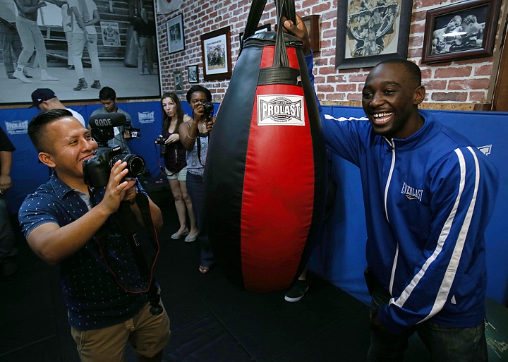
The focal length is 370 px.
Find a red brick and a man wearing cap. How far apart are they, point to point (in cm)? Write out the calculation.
Red brick: pixel (469, 84), depth ≈ 178.2 cm
Man wearing cap: pixel (51, 103), depth ≈ 293.2 cm
Gap in the image plane ≈ 268.0 cm
Depth gap = 293.2 − 178.2 = 115.0 cm
Distance = √(gap in the image plane² + depth gap²) = √(268.0² + 115.0²) = 291.6 cm
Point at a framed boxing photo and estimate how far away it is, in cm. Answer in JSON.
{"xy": [216, 54], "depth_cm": 354.5}
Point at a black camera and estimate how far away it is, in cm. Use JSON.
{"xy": [107, 153], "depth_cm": 118.0}
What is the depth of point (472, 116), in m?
1.664
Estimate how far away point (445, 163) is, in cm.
117.9
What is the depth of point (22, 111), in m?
3.877
